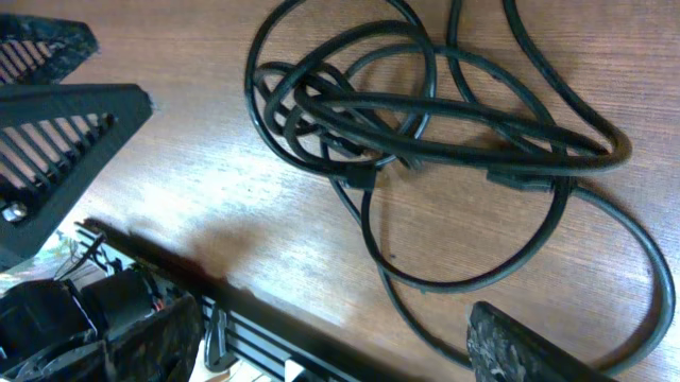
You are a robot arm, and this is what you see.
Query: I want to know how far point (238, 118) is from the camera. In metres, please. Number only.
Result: 0.308
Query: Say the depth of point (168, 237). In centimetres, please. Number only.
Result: 42.3
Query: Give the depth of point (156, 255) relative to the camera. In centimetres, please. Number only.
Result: 45.1
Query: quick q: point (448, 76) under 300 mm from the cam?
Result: Yes
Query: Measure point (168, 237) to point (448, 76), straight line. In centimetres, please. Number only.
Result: 37.2
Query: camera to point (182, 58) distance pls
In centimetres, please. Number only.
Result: 33.0
